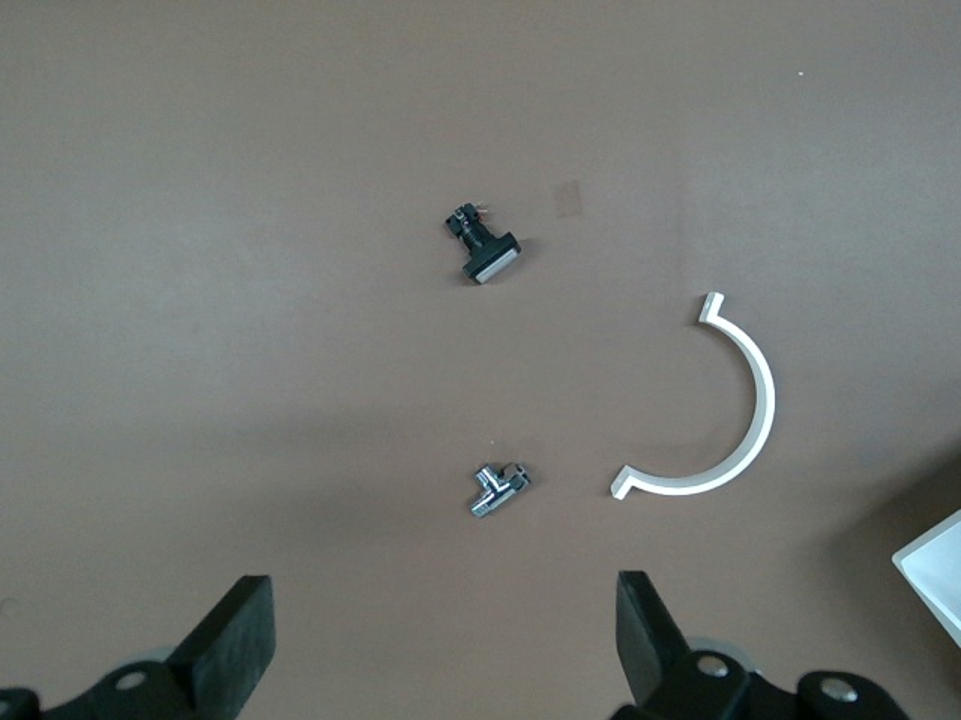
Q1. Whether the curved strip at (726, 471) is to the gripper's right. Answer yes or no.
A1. Yes

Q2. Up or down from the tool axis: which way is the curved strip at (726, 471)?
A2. down

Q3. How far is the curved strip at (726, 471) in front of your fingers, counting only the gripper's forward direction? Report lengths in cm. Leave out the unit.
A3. 32.8

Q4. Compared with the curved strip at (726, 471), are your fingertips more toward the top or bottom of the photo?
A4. Bottom

